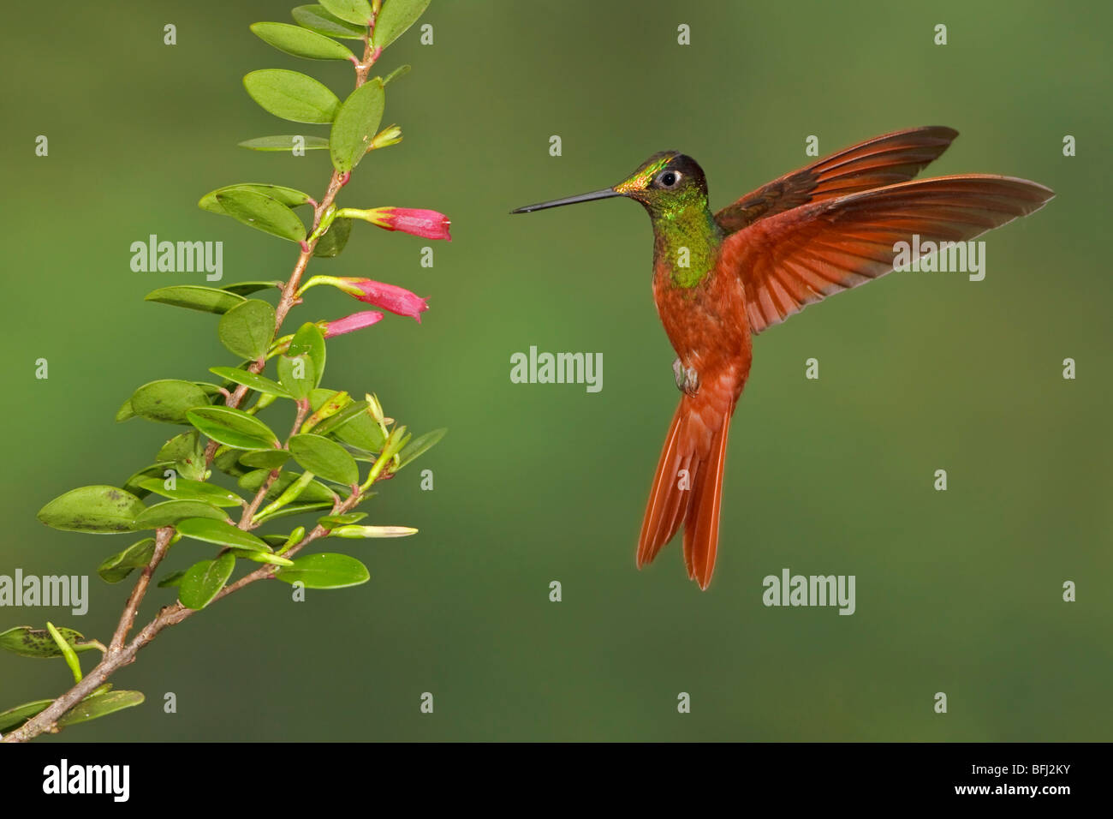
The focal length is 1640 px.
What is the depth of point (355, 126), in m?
0.319
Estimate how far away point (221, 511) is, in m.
0.319
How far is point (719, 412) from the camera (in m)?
0.469
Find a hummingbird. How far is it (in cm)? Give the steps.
Pixel: (774, 282)
Endpoints: (640, 567), (925, 126)
Span in the image = sqrt((925 - 640)^2 + (567 - 126)^2) = 525 px
Actual span: about 14.3 cm
Depth = focal length * actual span / span in the image = 1640 * 14.3 / 525 = 44.7 cm
